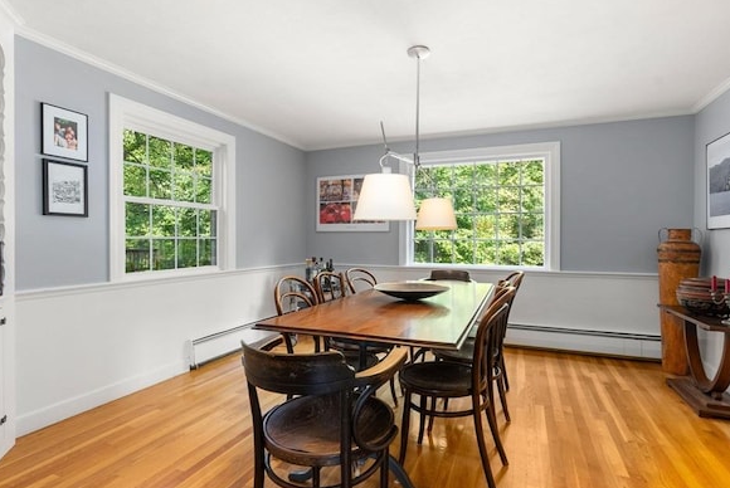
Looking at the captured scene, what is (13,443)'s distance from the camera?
90.9 inches

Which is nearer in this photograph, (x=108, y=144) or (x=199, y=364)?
(x=108, y=144)

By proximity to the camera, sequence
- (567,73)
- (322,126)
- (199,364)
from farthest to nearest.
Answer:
(322,126) → (199,364) → (567,73)

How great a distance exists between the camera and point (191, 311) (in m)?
3.61

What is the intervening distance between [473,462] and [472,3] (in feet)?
7.93

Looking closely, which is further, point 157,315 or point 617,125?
point 617,125

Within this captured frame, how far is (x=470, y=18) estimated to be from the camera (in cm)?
218

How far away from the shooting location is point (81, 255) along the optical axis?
275 cm

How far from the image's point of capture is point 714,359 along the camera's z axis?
128 inches

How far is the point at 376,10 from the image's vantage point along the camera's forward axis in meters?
2.13

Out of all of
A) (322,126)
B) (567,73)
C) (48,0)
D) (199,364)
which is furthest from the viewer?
(322,126)

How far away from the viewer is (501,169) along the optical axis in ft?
14.7

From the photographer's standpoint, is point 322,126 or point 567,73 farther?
point 322,126

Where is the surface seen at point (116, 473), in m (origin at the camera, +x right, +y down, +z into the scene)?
(-1.26, 1.17, 2.05)

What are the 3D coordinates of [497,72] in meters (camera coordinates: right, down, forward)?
(0.99, -1.27, 2.89)

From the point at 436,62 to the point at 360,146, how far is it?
238 centimetres

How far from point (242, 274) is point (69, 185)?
1.83m

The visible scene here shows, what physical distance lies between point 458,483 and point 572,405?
1330mm

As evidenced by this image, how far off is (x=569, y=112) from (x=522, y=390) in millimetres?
2635

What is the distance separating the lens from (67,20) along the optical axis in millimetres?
2317

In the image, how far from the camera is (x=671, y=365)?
3.39 m

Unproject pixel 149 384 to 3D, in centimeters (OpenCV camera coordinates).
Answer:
(-171, 111, 319)

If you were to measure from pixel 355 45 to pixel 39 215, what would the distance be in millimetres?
2252
